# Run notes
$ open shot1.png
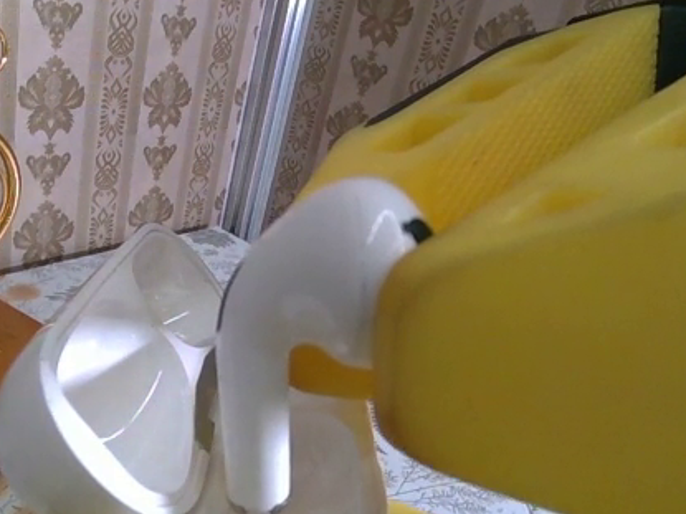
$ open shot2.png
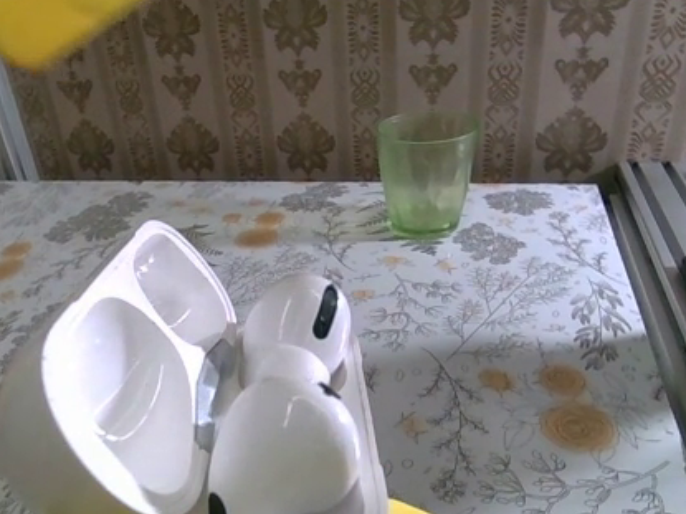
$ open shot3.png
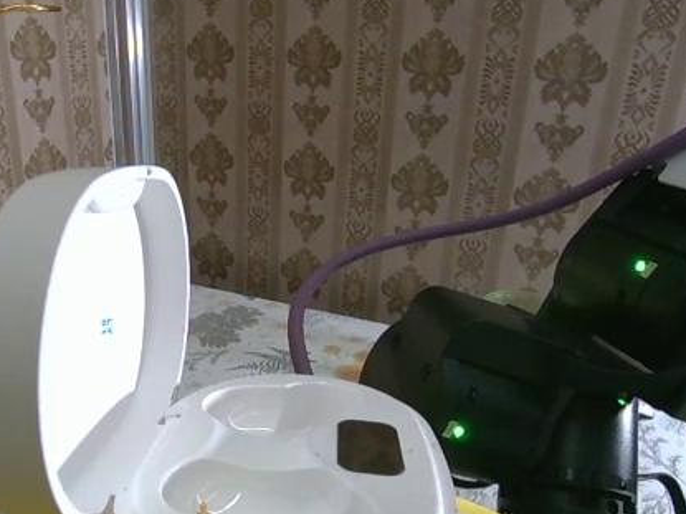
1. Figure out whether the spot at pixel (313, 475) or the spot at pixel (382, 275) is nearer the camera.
The spot at pixel (313, 475)
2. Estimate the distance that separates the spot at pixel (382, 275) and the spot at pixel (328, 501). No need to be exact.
Roughly 0.76 meters
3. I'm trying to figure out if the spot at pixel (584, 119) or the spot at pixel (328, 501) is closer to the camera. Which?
The spot at pixel (328, 501)
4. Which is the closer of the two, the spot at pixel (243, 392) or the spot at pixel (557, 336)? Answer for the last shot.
The spot at pixel (243, 392)
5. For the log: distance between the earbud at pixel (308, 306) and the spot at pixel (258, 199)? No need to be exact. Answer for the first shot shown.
Roughly 0.80 meters
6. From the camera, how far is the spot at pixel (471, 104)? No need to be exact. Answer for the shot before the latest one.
Roughly 0.69 meters
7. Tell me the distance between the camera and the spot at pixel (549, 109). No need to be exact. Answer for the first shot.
Roughly 0.08 meters
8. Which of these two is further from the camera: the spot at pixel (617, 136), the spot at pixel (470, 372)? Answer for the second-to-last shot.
The spot at pixel (617, 136)
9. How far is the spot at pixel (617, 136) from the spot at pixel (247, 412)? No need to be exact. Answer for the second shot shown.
Roughly 0.69 meters
